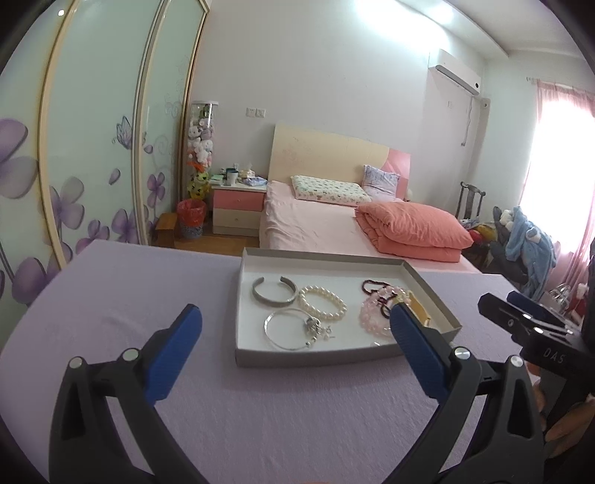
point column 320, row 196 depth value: 178 centimetres
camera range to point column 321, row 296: 35 centimetres
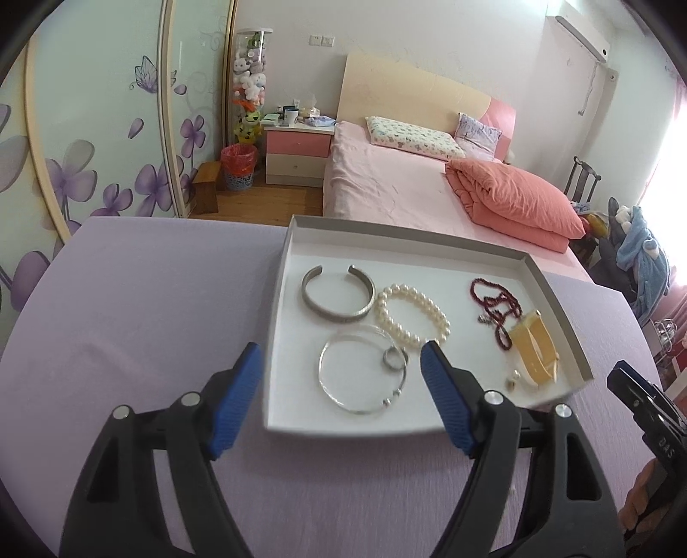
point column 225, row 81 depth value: 138 centimetres
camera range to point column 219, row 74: 129 centimetres
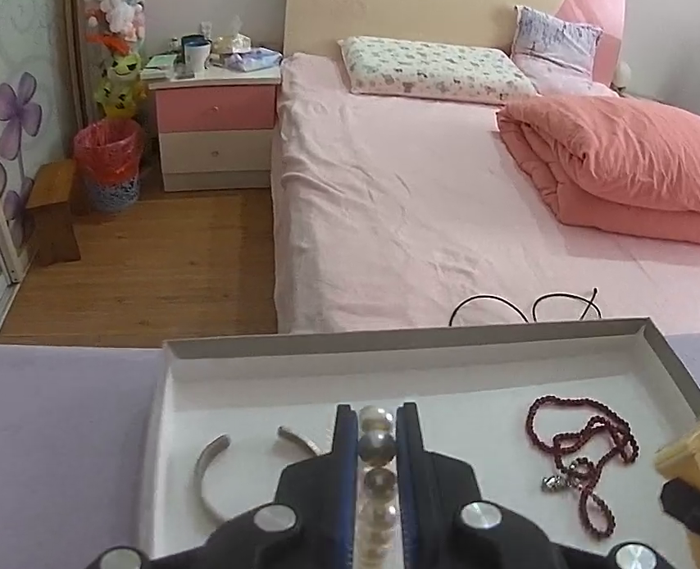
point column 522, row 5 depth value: 178 centimetres
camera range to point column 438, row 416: 28 centimetres
